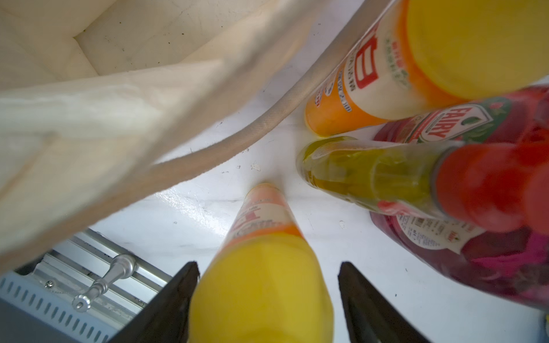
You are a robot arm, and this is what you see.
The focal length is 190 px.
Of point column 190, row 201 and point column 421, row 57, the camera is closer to point column 421, row 57.
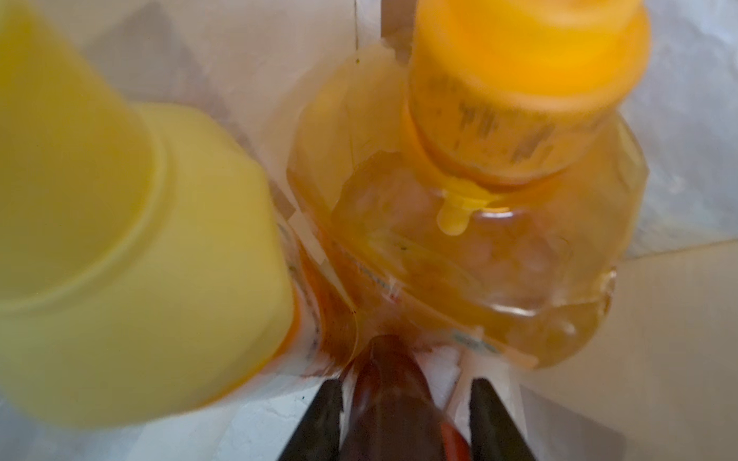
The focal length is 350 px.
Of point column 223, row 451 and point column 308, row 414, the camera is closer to point column 308, row 414.
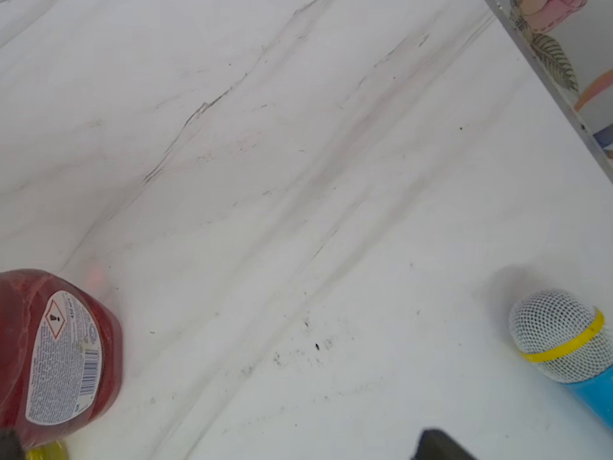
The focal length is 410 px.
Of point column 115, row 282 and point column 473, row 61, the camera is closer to point column 115, row 282.
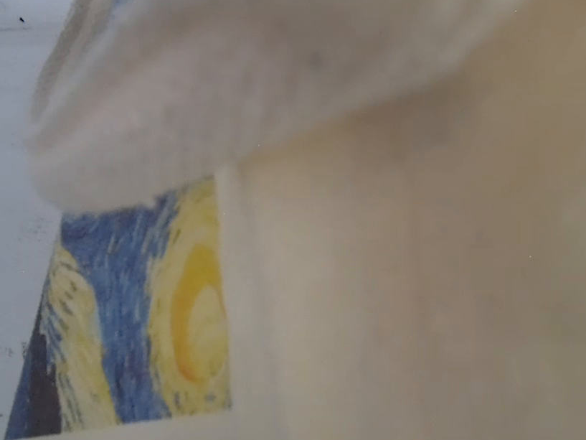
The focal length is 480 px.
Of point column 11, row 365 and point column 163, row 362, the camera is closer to point column 163, row 362.
